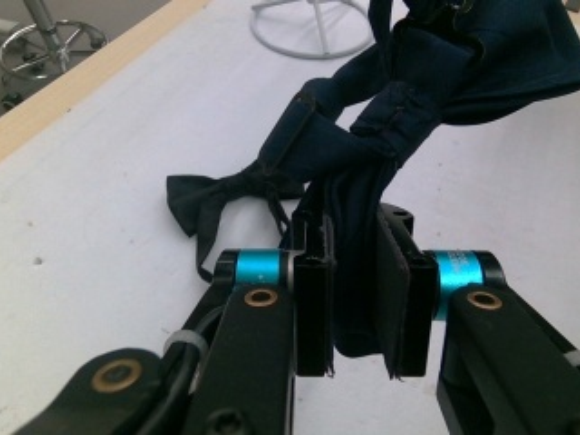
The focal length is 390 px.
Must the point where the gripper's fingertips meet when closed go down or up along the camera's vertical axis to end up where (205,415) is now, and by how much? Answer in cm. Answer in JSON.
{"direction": "down", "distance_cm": 1.6}

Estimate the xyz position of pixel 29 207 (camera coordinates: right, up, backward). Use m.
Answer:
(-0.186, 0.007, -0.290)

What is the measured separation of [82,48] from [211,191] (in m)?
1.324

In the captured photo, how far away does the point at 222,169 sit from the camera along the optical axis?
1.021 feet

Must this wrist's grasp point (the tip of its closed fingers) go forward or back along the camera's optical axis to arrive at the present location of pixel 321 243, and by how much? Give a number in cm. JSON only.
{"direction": "back", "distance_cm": 2.8}

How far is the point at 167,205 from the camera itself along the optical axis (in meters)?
0.291

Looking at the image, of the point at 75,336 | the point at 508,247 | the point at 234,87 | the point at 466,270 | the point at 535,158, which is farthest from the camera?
the point at 234,87

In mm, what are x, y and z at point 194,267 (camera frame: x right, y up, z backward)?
(-62, -33, -262)

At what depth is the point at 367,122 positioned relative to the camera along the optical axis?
86mm

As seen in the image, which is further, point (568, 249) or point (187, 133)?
point (187, 133)

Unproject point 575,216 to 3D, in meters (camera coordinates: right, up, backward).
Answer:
(0.219, 0.001, -0.289)

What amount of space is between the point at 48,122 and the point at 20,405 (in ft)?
0.799

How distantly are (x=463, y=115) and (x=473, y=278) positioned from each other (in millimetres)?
37

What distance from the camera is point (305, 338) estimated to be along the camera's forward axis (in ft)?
0.265

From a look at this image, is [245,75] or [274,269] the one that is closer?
[274,269]

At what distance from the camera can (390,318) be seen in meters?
0.079

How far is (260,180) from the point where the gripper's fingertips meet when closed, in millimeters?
181

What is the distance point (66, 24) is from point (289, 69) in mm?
1294

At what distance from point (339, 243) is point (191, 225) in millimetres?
194

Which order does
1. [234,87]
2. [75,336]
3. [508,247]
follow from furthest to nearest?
[234,87]
[508,247]
[75,336]

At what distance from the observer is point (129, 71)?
0.380 m

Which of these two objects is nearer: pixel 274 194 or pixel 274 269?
pixel 274 269

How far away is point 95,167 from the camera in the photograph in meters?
0.312

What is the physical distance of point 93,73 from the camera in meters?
0.403

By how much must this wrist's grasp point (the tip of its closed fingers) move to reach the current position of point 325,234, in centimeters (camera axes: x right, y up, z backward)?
(-0.8, 0.4, 2.7)

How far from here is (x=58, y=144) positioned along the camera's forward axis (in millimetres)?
326
